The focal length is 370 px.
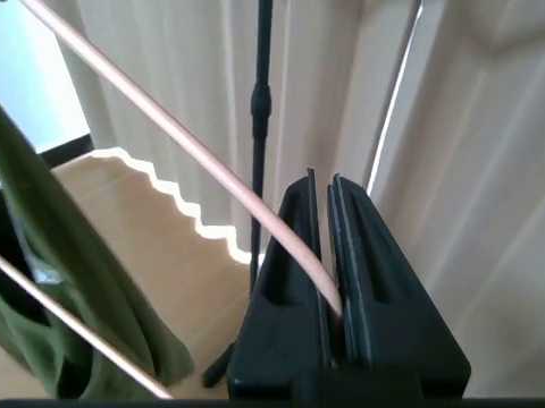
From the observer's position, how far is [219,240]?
1.480 meters

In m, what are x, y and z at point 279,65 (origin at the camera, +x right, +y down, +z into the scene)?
(0.017, -0.287, 0.762)

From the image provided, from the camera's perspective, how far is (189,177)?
145.6cm

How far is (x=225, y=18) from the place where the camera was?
81.7 centimetres

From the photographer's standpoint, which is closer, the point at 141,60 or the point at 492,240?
the point at 492,240

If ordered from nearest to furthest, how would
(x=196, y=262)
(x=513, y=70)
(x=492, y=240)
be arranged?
(x=513, y=70) < (x=492, y=240) < (x=196, y=262)

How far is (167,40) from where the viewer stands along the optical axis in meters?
1.035

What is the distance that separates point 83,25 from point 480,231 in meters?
1.481

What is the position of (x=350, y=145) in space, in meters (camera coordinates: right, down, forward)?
(0.169, -0.124, 0.782)

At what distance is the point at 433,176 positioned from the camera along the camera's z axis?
665 millimetres

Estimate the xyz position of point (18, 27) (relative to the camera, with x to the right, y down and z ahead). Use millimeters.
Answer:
(-967, -676, 1461)

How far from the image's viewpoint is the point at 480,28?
19.48 inches

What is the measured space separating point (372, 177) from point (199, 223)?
3.133ft

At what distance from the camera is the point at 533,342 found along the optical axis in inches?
26.23

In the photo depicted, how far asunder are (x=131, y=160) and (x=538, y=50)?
1703mm

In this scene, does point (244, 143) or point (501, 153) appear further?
point (244, 143)

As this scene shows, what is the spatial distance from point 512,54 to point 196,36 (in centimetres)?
74.2

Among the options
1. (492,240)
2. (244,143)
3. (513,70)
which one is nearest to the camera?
(513,70)

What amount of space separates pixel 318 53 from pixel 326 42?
1.08 inches

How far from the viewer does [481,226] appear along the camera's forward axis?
0.626 m

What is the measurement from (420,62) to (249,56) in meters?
0.432

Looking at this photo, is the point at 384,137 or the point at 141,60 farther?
the point at 141,60

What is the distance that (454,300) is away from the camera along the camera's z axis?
77.9 centimetres
